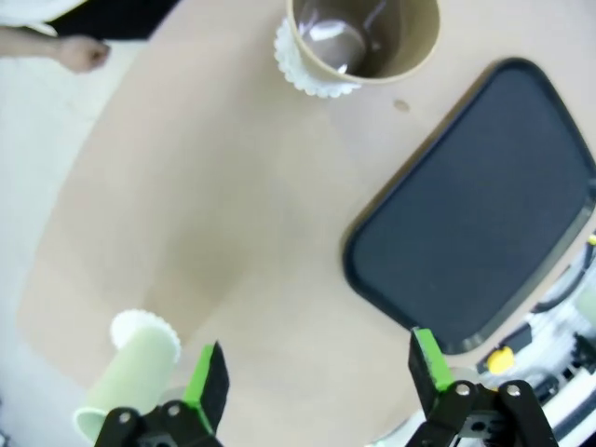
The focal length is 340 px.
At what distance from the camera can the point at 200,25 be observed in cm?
28.0

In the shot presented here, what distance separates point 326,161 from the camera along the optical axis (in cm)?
33.1

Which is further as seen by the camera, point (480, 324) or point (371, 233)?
point (480, 324)

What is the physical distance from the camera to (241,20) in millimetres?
281

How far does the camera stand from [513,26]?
280mm

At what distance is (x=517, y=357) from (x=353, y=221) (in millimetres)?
610

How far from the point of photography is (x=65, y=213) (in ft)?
1.109

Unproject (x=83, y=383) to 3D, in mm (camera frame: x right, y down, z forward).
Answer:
(-346, 249, 432)

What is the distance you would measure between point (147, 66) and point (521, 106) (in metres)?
0.405

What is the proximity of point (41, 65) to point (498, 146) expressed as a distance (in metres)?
1.559

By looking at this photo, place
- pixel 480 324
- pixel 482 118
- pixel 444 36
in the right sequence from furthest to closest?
1. pixel 480 324
2. pixel 482 118
3. pixel 444 36

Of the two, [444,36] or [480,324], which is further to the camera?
[480,324]

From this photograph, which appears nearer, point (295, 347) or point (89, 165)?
point (89, 165)

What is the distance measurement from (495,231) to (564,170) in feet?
0.436

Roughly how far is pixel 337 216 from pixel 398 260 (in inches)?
3.46

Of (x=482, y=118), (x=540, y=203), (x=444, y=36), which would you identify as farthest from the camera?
(x=540, y=203)

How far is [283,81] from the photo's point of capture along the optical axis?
0.994ft

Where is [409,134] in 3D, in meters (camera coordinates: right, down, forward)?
(0.113, -0.096, 0.324)

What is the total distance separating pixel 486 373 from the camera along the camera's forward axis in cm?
64.3

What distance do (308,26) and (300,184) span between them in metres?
0.158

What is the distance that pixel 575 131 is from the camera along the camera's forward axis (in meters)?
0.314

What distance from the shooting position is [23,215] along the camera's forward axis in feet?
3.974

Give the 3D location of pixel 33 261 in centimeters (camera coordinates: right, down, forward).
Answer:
(-35.7, 4.3, 35.8)
